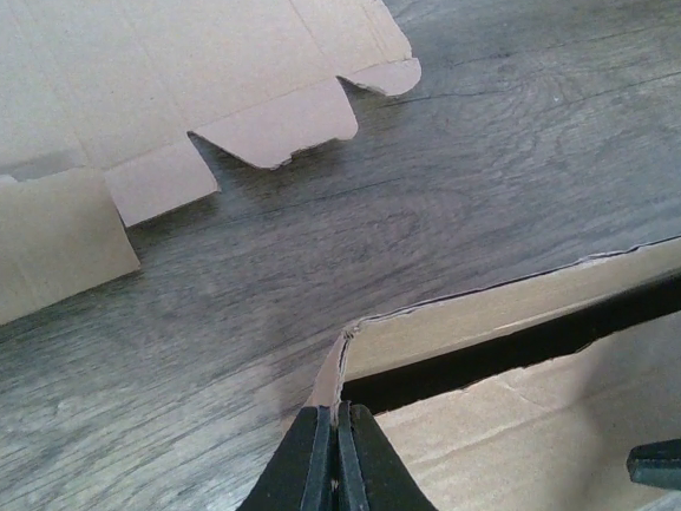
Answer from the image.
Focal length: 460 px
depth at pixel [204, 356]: 20.5 centimeters.
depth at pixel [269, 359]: 21.2 centimeters.
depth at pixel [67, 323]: 19.6 centimeters.
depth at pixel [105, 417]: 18.9 centimeters.
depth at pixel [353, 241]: 23.8 centimeters.
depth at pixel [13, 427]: 18.0 centimeters.
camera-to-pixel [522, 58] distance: 30.3 centimeters.
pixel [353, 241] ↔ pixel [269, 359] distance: 7.3 centimeters.
